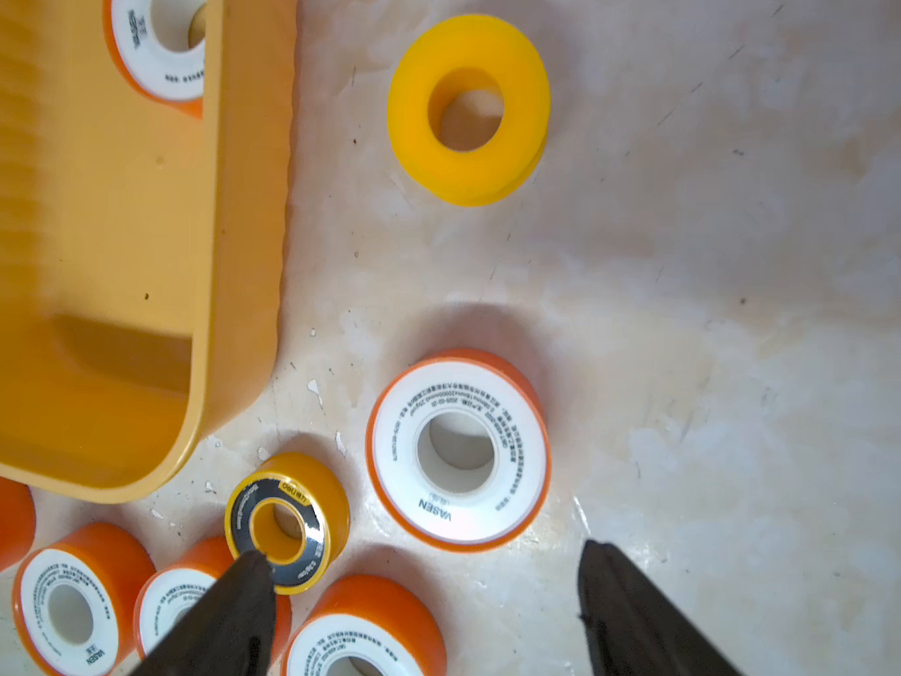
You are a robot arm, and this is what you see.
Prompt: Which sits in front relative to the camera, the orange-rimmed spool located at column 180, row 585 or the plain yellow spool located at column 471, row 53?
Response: plain yellow spool

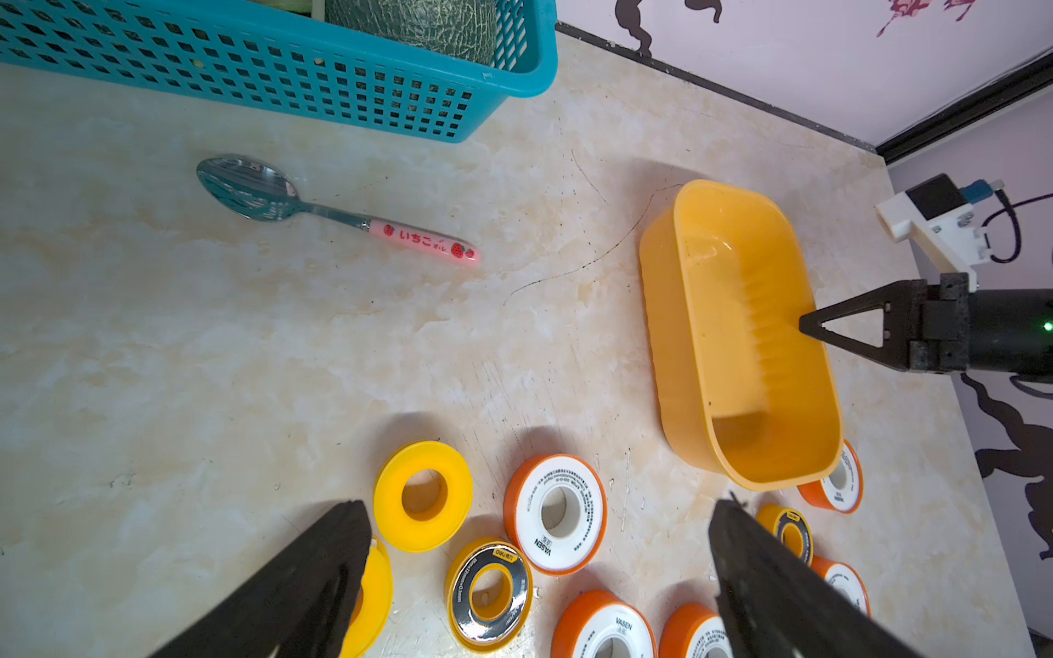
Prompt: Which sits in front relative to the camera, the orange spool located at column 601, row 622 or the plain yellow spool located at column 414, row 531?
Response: plain yellow spool

